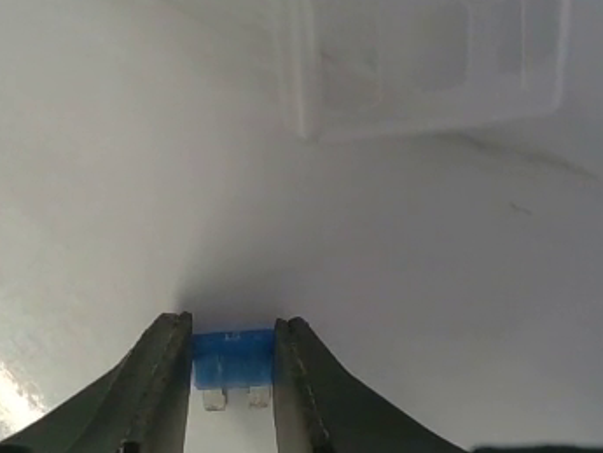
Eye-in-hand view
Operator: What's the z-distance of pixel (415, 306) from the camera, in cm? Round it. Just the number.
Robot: 15
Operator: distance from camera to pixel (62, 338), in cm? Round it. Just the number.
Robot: 15
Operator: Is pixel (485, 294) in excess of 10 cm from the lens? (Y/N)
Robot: Y
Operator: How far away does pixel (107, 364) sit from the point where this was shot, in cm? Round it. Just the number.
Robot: 15
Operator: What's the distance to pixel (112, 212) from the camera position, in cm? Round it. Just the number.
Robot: 14
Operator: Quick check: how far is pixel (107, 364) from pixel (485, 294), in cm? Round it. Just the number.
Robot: 9
